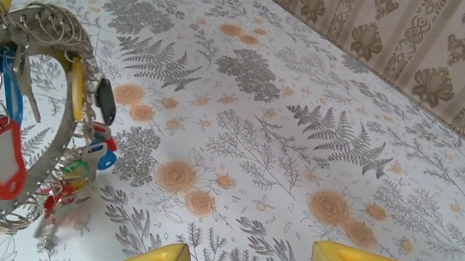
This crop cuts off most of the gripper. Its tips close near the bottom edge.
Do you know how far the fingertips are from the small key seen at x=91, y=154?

The gap from the gripper tips to the small key seen at x=91, y=154 is around 0.224 metres.

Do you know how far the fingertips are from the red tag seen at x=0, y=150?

The gap from the gripper tips to the red tag seen at x=0, y=150 is around 0.144 metres.

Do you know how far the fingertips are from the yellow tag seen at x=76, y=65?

The gap from the gripper tips to the yellow tag seen at x=76, y=65 is around 0.177 metres.

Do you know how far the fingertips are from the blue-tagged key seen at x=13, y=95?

The gap from the gripper tips to the blue-tagged key seen at x=13, y=95 is around 0.151 metres.

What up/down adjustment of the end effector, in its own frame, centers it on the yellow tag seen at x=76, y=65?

The TCP, moving up or down in the gripper frame to center on the yellow tag seen at x=76, y=65, needs to go 0.023 metres up.

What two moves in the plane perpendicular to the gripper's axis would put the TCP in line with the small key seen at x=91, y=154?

The in-plane displacement from the gripper axis to the small key seen at x=91, y=154 amounts to 0.131 metres left and 0.060 metres down.

